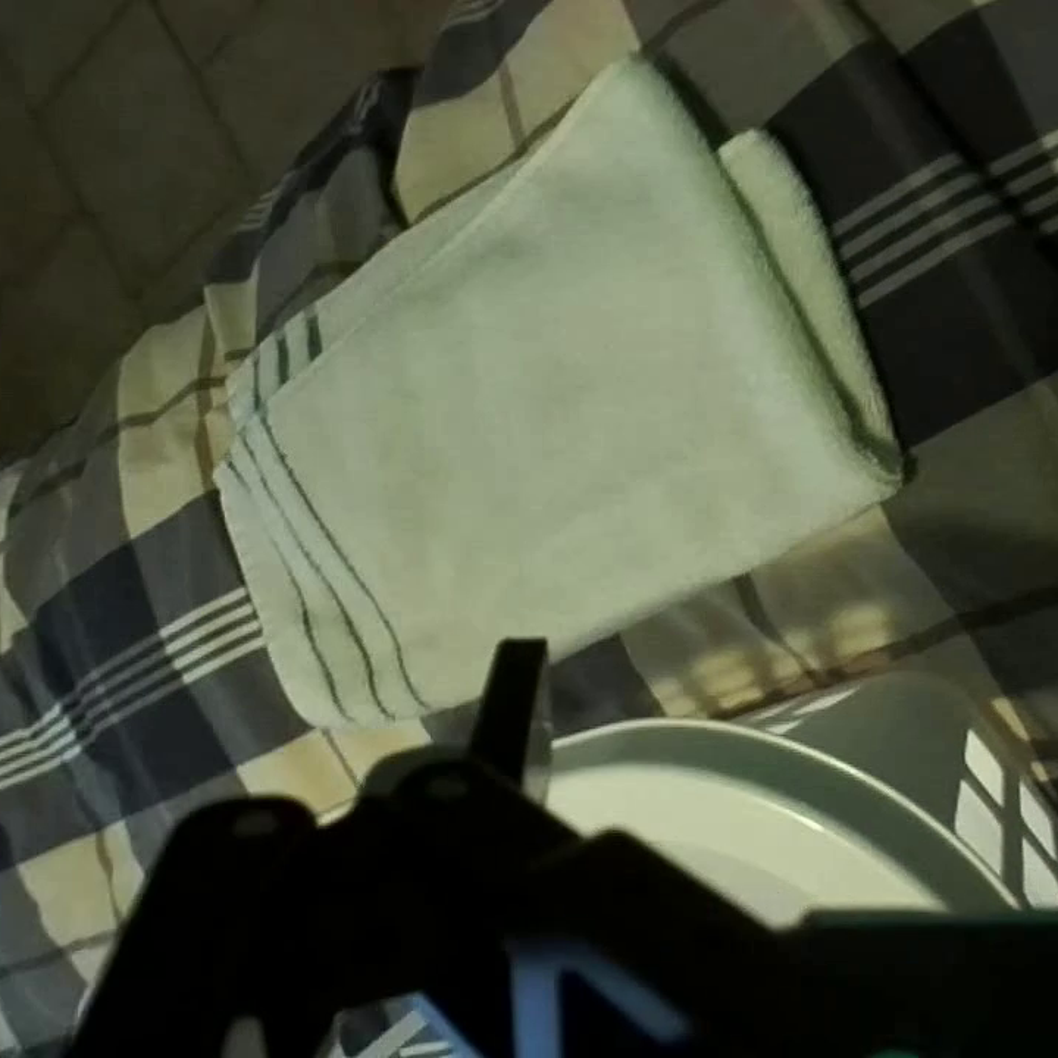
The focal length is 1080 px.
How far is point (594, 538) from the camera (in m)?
0.51
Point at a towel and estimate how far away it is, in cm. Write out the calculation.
Location: (560, 420)
Endpoints: (438, 211), (630, 622)
Apparent size = √((630 − 438)² + (622 − 211)²) = 454 px
Actual size ≈ 22.9 cm
Distance = focal length × actual size / apparent size = 1080 × 22.9 / 454 = 54.5 cm
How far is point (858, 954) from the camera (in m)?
0.09
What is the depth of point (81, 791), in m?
0.78
